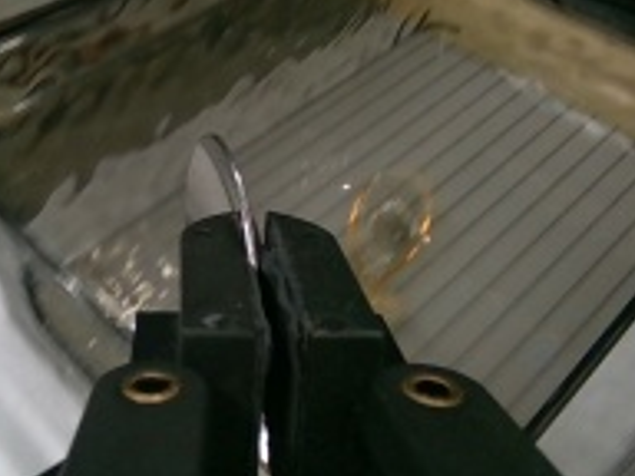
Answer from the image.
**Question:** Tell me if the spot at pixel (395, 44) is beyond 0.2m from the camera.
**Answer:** Yes.

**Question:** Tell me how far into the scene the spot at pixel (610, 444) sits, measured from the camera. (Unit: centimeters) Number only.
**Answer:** 24.1

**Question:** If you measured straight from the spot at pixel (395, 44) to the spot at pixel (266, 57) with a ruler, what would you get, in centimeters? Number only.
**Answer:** 9.9

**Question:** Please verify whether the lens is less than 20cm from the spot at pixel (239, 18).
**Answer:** No.

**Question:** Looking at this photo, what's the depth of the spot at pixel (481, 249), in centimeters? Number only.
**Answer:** 28.2

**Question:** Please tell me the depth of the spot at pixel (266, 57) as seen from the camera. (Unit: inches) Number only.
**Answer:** 11.1

